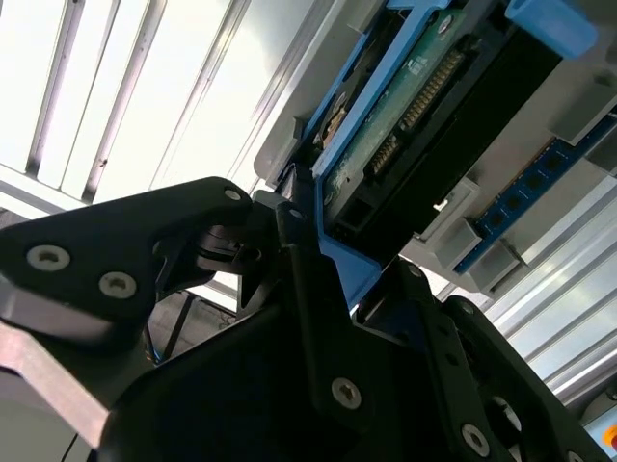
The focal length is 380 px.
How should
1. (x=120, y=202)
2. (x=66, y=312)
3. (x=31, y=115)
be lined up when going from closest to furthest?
(x=66, y=312)
(x=120, y=202)
(x=31, y=115)

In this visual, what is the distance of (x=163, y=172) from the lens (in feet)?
0.879

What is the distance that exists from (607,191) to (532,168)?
7.2cm

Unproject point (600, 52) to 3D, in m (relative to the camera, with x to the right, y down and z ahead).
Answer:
(0.167, -0.101, 0.215)

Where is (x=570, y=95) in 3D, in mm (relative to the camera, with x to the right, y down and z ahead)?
(159, -81, 228)

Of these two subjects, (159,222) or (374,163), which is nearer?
(159,222)

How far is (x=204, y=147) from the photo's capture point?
25.8 centimetres

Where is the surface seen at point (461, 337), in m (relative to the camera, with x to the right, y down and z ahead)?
(0.045, 0.031, 0.111)

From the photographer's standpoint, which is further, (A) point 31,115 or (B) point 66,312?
(A) point 31,115

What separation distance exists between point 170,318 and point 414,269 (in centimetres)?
144.8

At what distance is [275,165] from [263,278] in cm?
15.2

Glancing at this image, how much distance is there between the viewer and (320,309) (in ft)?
0.260

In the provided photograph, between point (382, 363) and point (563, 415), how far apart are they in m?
0.047

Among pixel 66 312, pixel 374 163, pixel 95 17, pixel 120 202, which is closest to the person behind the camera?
pixel 66 312

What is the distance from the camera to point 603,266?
302mm

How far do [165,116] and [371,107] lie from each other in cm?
16.7

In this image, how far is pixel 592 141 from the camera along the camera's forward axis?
21.9 centimetres

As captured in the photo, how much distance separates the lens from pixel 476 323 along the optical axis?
11.1 cm

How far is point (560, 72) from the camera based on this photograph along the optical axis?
0.726 ft

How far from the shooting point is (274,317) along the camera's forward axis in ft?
0.271

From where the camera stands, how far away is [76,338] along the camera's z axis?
0.201 feet

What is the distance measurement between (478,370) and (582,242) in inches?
9.87

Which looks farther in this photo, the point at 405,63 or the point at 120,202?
the point at 405,63
